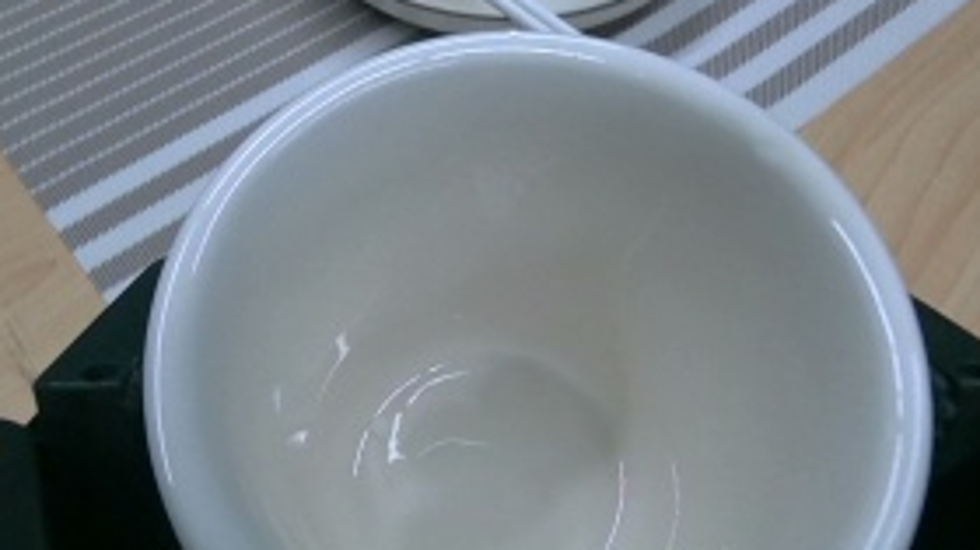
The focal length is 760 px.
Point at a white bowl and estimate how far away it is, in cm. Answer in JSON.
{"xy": [540, 397], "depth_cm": 10.6}
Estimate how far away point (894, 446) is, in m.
0.071
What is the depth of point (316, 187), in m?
0.087
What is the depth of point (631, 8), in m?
0.291
